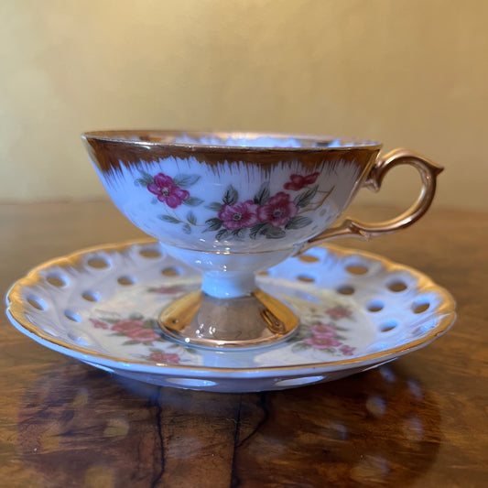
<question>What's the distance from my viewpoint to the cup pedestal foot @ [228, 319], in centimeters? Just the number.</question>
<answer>26.1</answer>
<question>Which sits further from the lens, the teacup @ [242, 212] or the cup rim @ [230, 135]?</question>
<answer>cup rim</answer>
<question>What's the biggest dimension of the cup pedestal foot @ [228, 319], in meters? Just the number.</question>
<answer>0.045</answer>
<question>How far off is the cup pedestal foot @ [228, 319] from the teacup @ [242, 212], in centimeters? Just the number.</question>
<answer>4.5</answer>
